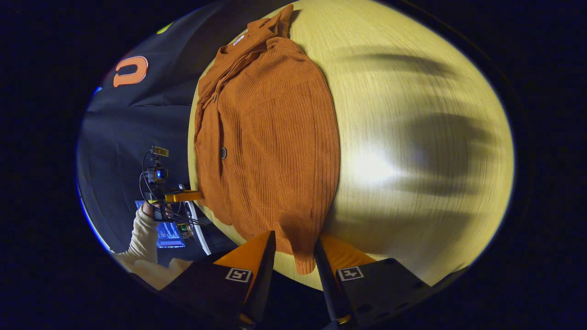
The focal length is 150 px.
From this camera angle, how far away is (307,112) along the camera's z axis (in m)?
0.13

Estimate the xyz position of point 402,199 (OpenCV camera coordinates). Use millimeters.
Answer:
(81, 26, 86)

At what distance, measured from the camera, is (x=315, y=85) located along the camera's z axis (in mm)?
122

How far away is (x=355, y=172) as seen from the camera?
0.367 ft

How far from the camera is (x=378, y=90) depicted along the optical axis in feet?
0.29

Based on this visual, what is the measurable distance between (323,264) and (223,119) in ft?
0.90

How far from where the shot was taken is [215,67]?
31.9 centimetres

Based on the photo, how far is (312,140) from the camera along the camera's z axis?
5.16 inches

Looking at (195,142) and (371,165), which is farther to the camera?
(195,142)

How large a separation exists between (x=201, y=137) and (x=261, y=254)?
15.02 inches

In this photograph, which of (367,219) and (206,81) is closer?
(367,219)

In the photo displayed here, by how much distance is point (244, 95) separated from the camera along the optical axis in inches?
7.59

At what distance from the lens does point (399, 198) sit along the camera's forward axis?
0.289 feet

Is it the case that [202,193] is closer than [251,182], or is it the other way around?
[251,182]

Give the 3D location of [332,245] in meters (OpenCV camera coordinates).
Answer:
(0.031, 0.071, 0.102)

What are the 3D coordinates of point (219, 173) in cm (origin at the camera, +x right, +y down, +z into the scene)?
(-14.0, 0.9, 25.3)

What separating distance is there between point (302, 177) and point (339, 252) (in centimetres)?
8.3

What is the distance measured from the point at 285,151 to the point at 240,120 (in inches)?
4.38

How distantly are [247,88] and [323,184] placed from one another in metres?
0.19

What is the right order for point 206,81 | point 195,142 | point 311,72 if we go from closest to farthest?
point 311,72 → point 206,81 → point 195,142

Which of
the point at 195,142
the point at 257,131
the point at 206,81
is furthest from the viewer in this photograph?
the point at 195,142

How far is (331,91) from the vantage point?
118 mm

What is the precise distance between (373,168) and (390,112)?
52 mm
